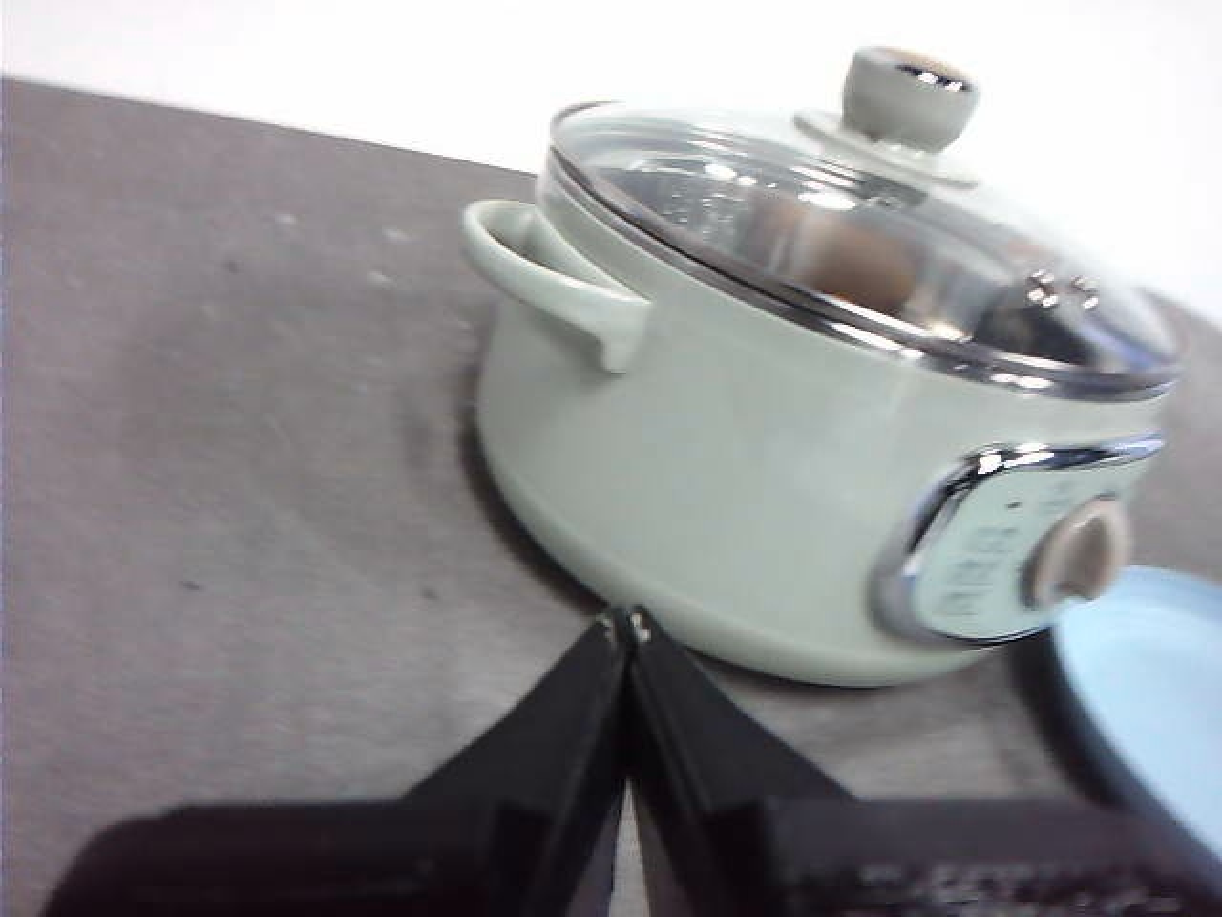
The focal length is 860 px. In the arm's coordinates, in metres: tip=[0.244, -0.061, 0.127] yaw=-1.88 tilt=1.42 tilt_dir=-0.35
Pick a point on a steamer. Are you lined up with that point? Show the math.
Steamer: at (764, 480)
Going straight down, the gripper lands: below the image
Error right in the image ≈ 0.049 m
Error up in the image ≈ 0.111 m
Image right, in the arm's axes = (cos(yaw), sin(yaw)) = (cos(-1.88), sin(-1.88)) = (-0.304, -0.953)
Image up, in the arm's axes = (-sin(yaw), cos(yaw)) = (0.953, -0.304)
Move = error right × image right + error up × image up = 0.049 × (-0.304, -0.953) + 0.111 × (0.953, -0.304) = (0.091, -0.080) m
Goal = tip + move = (0.244, -0.061) + (0.091, -0.080) = (0.335, -0.141) m
Length of the move = √(0.091² + (-0.080)²) = 0.121 m
Lined up (within 0.02 m)? 0.121 ≥ 0.02, so no
